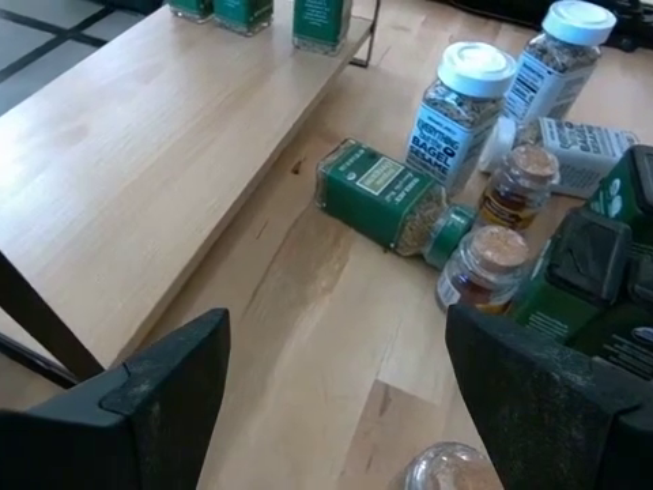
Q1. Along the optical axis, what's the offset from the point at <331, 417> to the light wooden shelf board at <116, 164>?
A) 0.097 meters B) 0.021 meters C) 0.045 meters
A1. C)

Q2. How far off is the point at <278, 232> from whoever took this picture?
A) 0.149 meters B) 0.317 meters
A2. B)

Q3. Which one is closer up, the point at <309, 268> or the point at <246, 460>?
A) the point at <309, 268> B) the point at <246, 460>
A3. B)

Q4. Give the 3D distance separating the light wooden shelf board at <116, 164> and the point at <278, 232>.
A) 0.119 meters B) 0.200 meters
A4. A)

